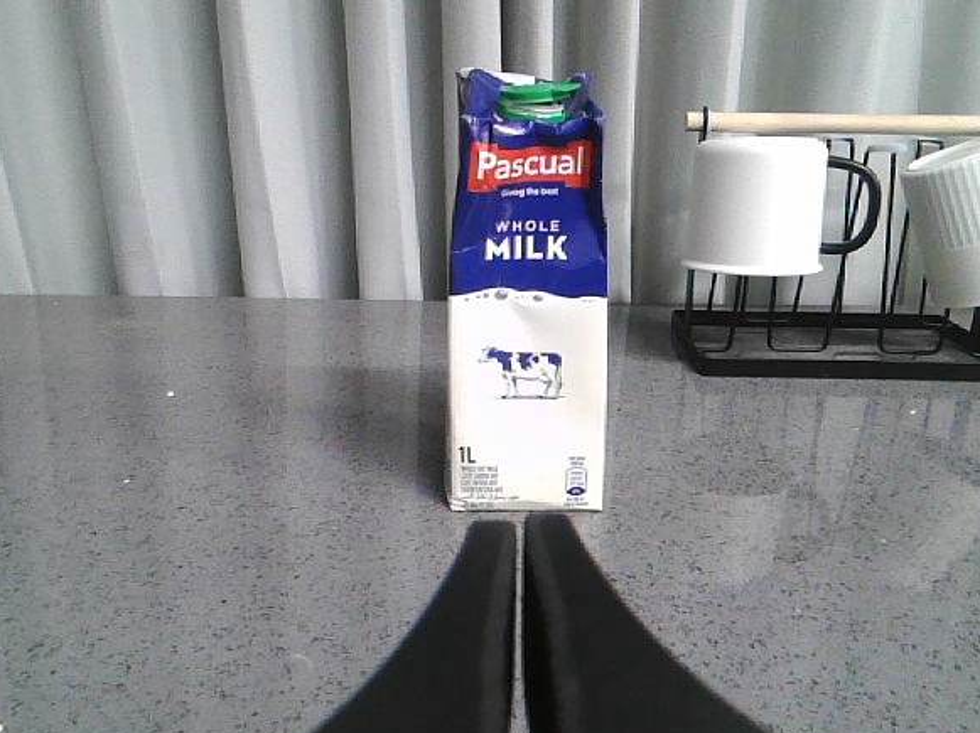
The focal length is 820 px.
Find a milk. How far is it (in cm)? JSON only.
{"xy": [527, 304], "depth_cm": 37.2}
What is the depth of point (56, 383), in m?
0.56
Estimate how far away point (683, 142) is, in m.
0.75
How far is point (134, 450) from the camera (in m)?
0.46
